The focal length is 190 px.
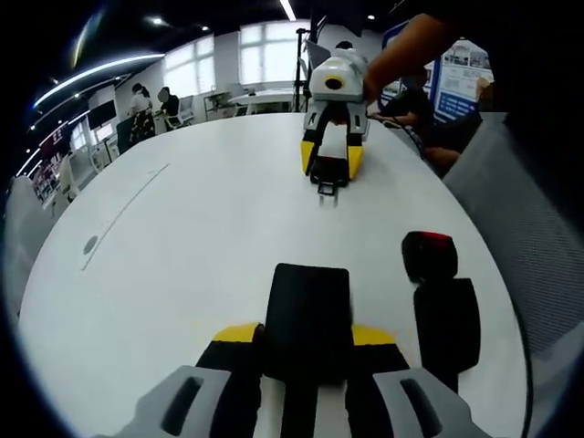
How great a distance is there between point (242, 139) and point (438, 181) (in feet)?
1.48

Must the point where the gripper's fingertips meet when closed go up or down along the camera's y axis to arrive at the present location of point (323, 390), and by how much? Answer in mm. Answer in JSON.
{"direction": "down", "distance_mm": 45}

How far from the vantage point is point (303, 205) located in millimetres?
229

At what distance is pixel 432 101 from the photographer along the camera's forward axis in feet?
5.18

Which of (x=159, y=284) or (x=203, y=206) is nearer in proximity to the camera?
(x=159, y=284)

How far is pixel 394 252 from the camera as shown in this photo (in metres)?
0.18

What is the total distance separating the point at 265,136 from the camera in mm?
427

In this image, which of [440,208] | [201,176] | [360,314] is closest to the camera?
[360,314]

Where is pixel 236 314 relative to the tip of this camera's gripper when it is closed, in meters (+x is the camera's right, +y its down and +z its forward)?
(-0.054, 0.005, 0.021)

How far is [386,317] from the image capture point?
0.13 meters

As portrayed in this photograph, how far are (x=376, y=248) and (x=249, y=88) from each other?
4851 millimetres

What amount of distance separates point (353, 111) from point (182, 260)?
30.1 centimetres

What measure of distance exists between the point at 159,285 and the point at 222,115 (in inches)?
196.27

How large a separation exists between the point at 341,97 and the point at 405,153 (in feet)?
0.76

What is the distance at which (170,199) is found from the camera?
24.8cm

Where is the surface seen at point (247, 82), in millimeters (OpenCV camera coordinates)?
(-1229, -3478, 3339)

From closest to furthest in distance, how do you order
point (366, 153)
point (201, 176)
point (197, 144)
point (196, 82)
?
point (201, 176) → point (366, 153) → point (197, 144) → point (196, 82)

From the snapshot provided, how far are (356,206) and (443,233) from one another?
0.12 meters

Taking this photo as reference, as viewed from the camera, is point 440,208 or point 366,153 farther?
point 366,153

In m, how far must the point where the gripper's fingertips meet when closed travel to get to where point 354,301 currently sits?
0.05

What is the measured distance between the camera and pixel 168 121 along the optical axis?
2.77 meters

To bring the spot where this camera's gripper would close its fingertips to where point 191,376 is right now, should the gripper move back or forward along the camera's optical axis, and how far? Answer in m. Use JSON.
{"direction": "back", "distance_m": 0.069}

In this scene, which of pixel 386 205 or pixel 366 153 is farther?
pixel 366 153

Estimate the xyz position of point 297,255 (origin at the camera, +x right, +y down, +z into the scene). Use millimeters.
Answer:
(-3, 21, 177)

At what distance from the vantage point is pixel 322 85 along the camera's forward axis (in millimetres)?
211

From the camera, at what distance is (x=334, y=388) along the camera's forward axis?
0.10m

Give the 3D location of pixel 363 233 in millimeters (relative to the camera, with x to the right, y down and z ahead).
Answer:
(66, 0, 197)
